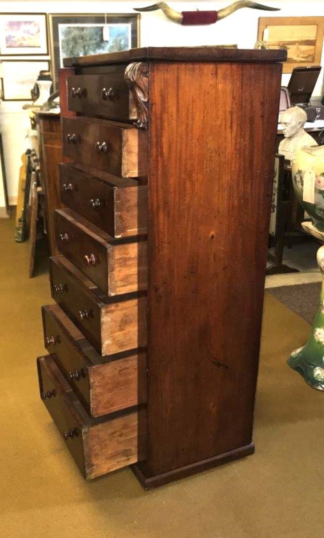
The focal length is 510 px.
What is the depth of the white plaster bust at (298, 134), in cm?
309.6
